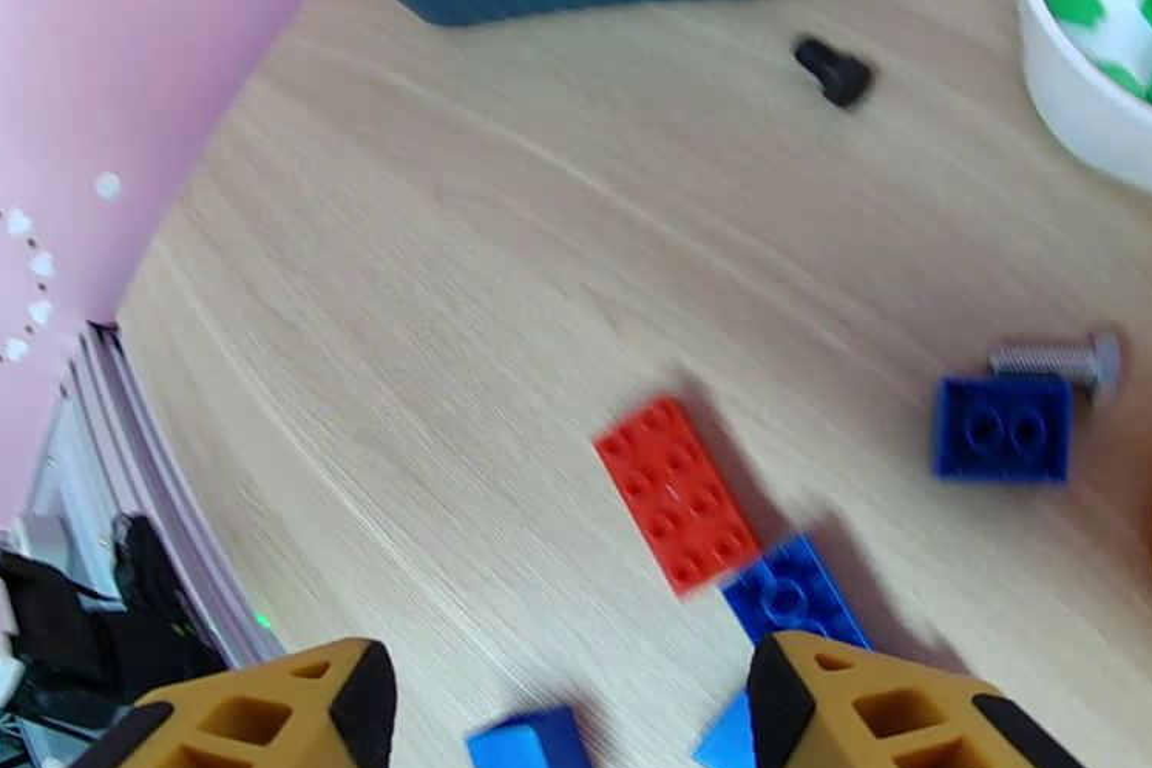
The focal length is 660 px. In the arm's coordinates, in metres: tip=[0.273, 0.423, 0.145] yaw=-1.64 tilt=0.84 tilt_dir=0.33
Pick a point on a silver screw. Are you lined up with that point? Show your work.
Silver screw: at (1060, 362)
Going straight down, the gripper lands at: (714, 595)
Gap right in the picture ~ 0.124 m
Gap up in the picture ~ 0.062 m
Picture right, in the arm's axes = (cos(yaw), sin(yaw)) = (cos(-1.64), sin(-1.64)) = (-0.069, -0.998)
Picture up, in the arm's axes = (-sin(yaw), cos(yaw)) = (0.998, -0.069)
Move = gap right * picture right + gap up * picture up = 0.124 * (-0.069, -0.998) + 0.062 * (0.998, -0.069) = (0.053, -0.128) m
Goal = tip + move = (0.273, 0.423) + (0.053, -0.128) = (0.326, 0.295) m
Length of the move = sqrt(0.053**2 + (-0.128)**2) = 0.139 m
Lined up (within 0.02 m)? 0.139 >= 0.02, so no
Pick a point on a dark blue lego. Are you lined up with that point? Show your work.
Dark blue lego: at (1001, 428)
Going straight down, the gripper lands at: (714, 595)
Gap right in the picture ~ 0.097 m
Gap up in the picture ~ 0.043 m
Picture right, in the arm's axes = (cos(yaw), sin(yaw)) = (cos(-1.64), sin(-1.64)) = (-0.069, -0.998)
Picture up, in the arm's axes = (-sin(yaw), cos(yaw)) = (0.998, -0.069)
Move = gap right * picture right + gap up * picture up = 0.097 * (-0.069, -0.998) + 0.043 * (0.998, -0.069) = (0.036, -0.100) m
Goal = tip + move = (0.273, 0.423) + (0.036, -0.100) = (0.309, 0.323) m
Length of the move = sqrt(0.036**2 + (-0.100)**2) = 0.106 m
Lined up (within 0.02 m)? 0.106 >= 0.02, so no
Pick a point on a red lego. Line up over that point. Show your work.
Red lego: at (677, 495)
Going straight down, the gripper lands at: (714, 595)
Gap right in the picture ~ -0.012 m
Gap up in the picture ~ 0.033 m
Picture right, in the arm's axes = (cos(yaw), sin(yaw)) = (cos(-1.64), sin(-1.64)) = (-0.069, -0.998)
Picture up, in the arm's axes = (-sin(yaw), cos(yaw)) = (0.998, -0.069)
Move = gap right * picture right + gap up * picture up = -0.012 * (-0.069, -0.998) + 0.033 * (0.998, -0.069) = (0.034, 0.010) m
Goal = tip + move = (0.273, 0.423) + (0.034, 0.010) = (0.307, 0.433) m
Length of the move = sqrt(0.034**2 + 0.010**2) = 0.035 m
Already lined up (within 0.02 m)? 0.035 >= 0.02, so no
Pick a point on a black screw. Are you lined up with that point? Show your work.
Black screw: at (833, 71)
Going straight down, the gripper lands at: (714, 595)
Gap right in the picture ~ 0.063 m
Gap up in the picture ~ 0.180 m
Picture right, in the arm's axes = (cos(yaw), sin(yaw)) = (cos(-1.64), sin(-1.64)) = (-0.069, -0.998)
Picture up, in the arm's axes = (-sin(yaw), cos(yaw)) = (0.998, -0.069)
Move = gap right * picture right + gap up * picture up = 0.063 * (-0.069, -0.998) + 0.180 * (0.998, -0.069) = (0.175, -0.075) m
Goal = tip + move = (0.273, 0.423) + (0.175, -0.075) = (0.448, 0.348) m
Length of the move = sqrt(0.175**2 + (-0.075)**2) = 0.190 m
Lined up (within 0.02 m)? 0.190 >= 0.02, so no
